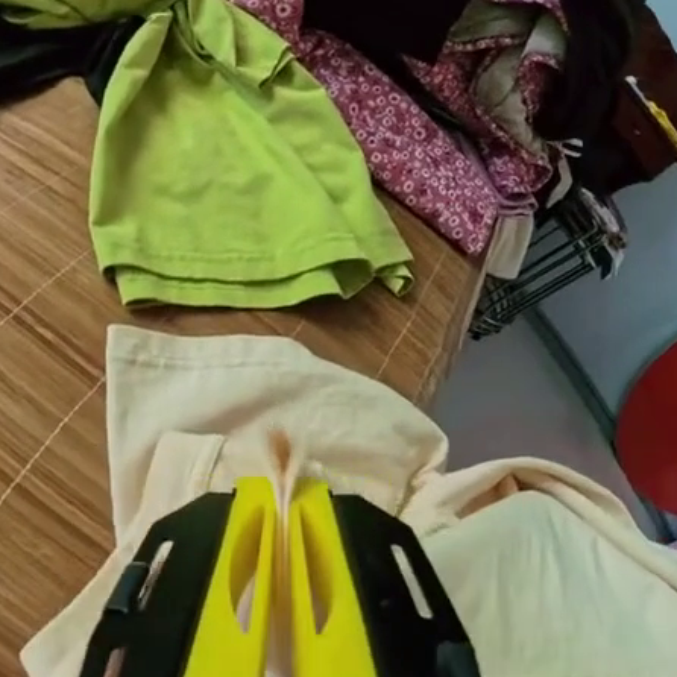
Prompt: What is the depth value of the spot at pixel [198, 358]?
Response: 27.2 cm

Prompt: What is the depth value of the spot at pixel [302, 380]?
Response: 28.9 cm

Prompt: What is the depth value of the spot at pixel [368, 354]?
Response: 37.6 cm

Prompt: What is the depth value of the spot at pixel [257, 342]?
Response: 29.7 cm

Prompt: What is the depth value of the spot at pixel [26, 293]?
Response: 23.9 cm

Prompt: What is the depth value of the spot at pixel [497, 314]?
Response: 183.6 cm

Prompt: Please report the distance between the lens and the spot at pixel [305, 283].
Response: 35.1 cm

